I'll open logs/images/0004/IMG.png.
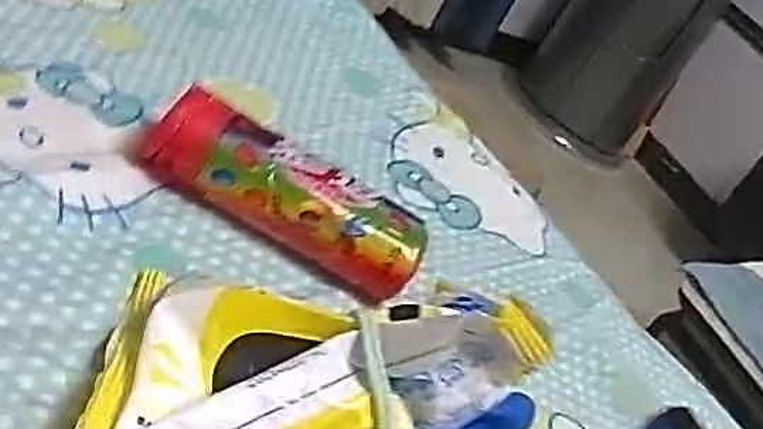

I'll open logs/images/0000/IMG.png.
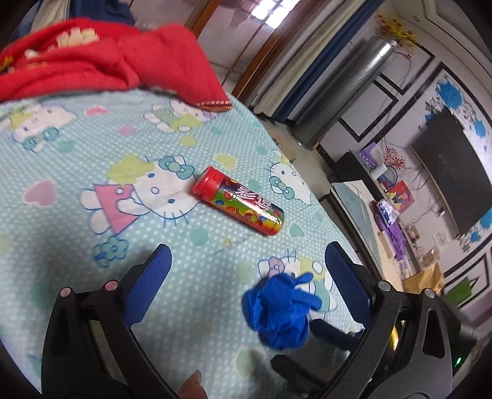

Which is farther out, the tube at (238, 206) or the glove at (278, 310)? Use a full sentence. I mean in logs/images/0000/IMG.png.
Between the glove at (278, 310) and the tube at (238, 206), the one that lies farther from the camera is the tube.
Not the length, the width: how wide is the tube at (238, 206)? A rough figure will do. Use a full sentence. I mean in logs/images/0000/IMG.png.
The real-world width of the tube at (238, 206) is close to 3 centimeters.
